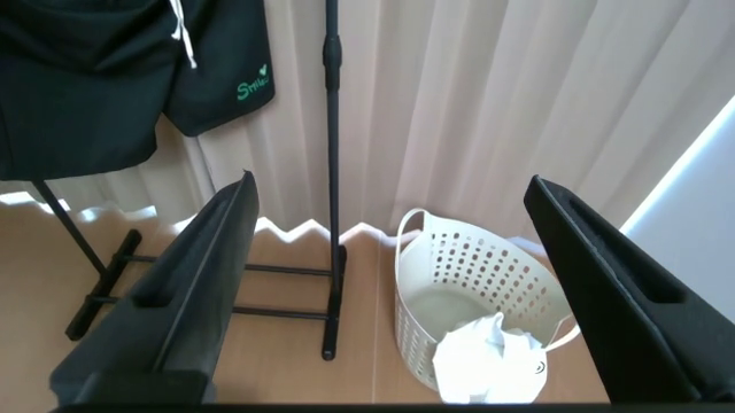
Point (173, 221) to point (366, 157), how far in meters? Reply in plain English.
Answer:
Straight line: 0.75 m.
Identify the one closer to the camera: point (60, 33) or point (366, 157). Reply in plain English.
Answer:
Closer: point (60, 33)
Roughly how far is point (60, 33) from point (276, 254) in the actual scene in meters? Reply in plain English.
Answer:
Best guess: 0.94 m.
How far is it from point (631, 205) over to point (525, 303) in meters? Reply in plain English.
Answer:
Somewhere around 0.55 m.
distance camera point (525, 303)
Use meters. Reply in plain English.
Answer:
Point (525, 303) sits about 1.05 m away.
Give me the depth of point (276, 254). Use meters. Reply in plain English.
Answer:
I'd say 1.36 m.
